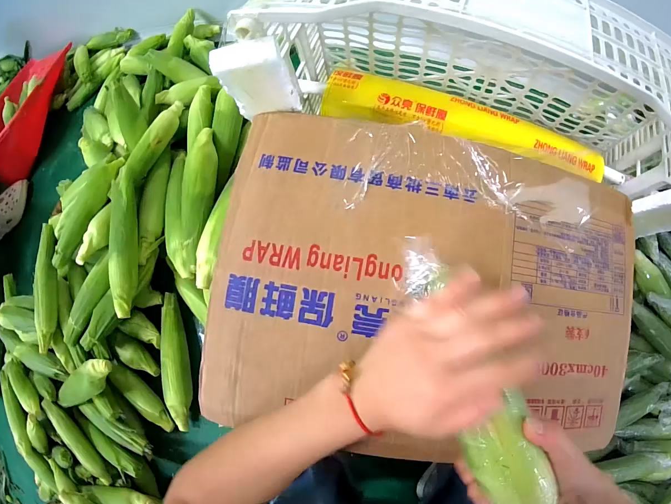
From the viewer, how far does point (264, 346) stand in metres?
0.322

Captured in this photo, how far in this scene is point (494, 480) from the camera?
0.179 m

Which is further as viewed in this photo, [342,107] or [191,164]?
[191,164]

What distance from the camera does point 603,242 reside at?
31.7 centimetres

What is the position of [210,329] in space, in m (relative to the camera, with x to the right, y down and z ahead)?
(-0.131, 0.075, 0.329)

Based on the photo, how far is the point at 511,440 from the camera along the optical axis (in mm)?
180

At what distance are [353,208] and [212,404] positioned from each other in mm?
246

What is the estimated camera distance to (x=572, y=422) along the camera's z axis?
0.911 feet

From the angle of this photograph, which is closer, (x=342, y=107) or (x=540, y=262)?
(x=540, y=262)

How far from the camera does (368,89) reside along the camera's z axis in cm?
43.2

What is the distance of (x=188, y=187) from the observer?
0.539m

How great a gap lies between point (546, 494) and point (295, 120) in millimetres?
428

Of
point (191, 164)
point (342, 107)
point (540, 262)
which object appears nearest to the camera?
point (540, 262)

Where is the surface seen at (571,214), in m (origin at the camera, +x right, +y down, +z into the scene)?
(0.262, -0.046, 0.320)

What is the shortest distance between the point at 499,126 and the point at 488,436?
1.262 feet

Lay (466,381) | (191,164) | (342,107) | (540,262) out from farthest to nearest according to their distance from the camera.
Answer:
(191,164) → (342,107) → (540,262) → (466,381)

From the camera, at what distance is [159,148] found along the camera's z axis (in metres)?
0.583

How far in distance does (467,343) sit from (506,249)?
171 mm

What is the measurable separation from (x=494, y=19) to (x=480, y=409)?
0.304 metres

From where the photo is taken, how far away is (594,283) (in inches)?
12.21

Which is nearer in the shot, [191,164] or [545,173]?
[545,173]

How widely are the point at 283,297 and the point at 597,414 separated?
14.81 inches

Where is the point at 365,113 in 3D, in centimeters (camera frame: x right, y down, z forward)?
(3.2, -18.4, 43.5)
